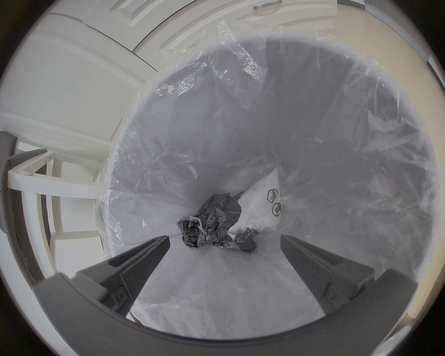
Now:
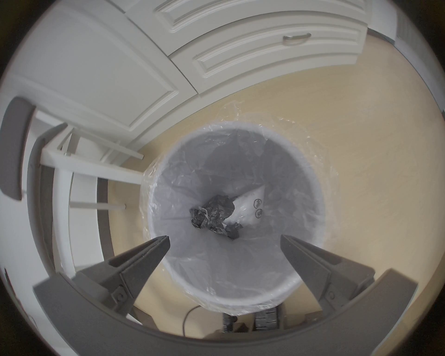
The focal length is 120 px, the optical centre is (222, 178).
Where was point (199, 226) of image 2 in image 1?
[196, 244]
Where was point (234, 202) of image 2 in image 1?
[240, 201]
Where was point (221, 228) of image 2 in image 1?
[228, 242]
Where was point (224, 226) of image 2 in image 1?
[233, 237]
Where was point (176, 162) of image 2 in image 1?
[129, 149]
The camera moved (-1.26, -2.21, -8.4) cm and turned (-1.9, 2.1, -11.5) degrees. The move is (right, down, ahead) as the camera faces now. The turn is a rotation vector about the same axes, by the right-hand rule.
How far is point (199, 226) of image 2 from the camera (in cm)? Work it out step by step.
Match in image 1: (196, 244)
Lens distortion: too large to triangulate
Depth ≈ 23.3 cm
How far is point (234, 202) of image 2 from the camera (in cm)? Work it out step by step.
Match in image 1: (240, 201)
Lens distortion: small
Corrected for the turn = (240, 201) rotated by (1.9, -2.1, 11.5) degrees = (231, 199)
Disparity in x = 231 − 234 = -3 px, too small to triangulate
Depth ≈ 28.0 cm
